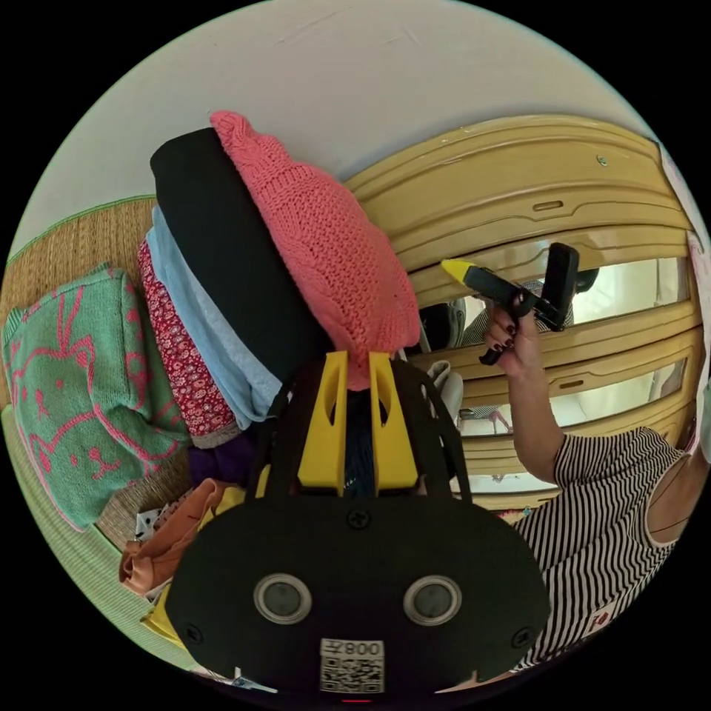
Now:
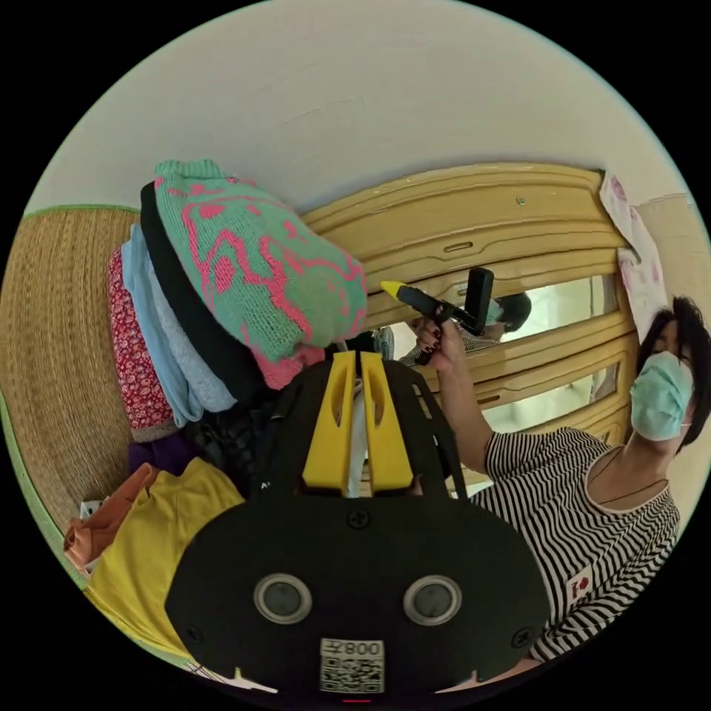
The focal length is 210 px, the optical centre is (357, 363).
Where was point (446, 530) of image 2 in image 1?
on the gripper
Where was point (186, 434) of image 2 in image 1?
[251, 433]
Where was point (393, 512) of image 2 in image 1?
on the gripper
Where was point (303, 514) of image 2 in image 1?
on the gripper
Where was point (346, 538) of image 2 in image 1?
on the gripper
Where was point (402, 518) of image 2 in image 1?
on the gripper
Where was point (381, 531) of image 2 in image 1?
on the gripper
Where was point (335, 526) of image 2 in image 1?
on the gripper
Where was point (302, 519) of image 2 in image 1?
on the gripper
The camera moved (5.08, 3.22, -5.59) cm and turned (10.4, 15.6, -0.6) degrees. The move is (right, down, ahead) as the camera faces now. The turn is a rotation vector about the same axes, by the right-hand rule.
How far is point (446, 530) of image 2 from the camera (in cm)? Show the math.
In image 1: it moves with the camera, so can't triangulate
Estimated depth ≈ 4.3 cm
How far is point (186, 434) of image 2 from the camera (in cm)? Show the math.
In image 1: (251, 433)
Lens distortion: too large to triangulate
Estimated depth ≈ 26.1 cm
